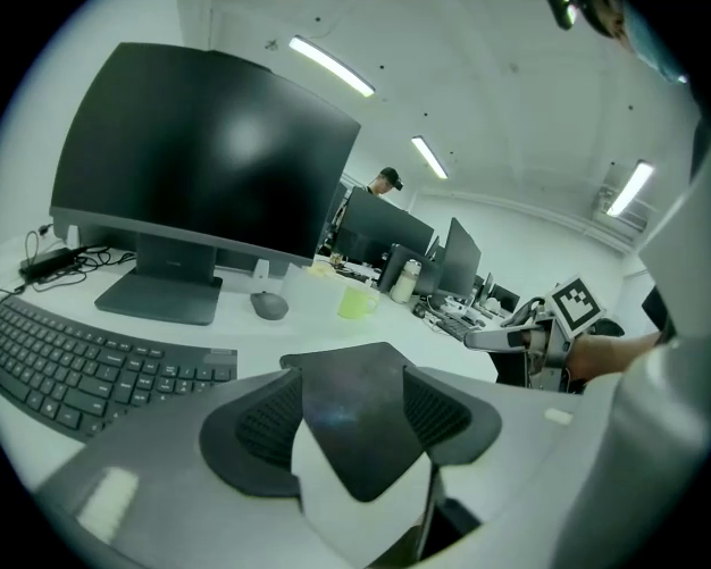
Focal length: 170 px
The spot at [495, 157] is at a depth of 2.2 m.
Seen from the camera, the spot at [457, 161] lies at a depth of 2.9 m.
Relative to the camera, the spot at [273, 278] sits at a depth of 0.5 m.
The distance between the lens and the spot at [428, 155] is 2.4 m.
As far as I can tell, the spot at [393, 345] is 0.4 m from the camera.
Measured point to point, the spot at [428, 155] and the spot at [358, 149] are 1.5 m apart.
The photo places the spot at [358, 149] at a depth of 3.0 m.
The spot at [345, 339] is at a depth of 0.3 m.
